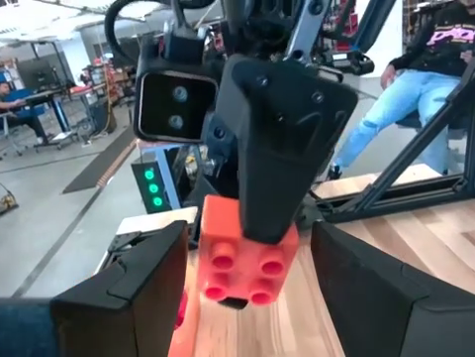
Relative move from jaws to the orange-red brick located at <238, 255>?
Left 0.5 centimeters, down 1.2 centimeters, forward 0.7 centimeters.
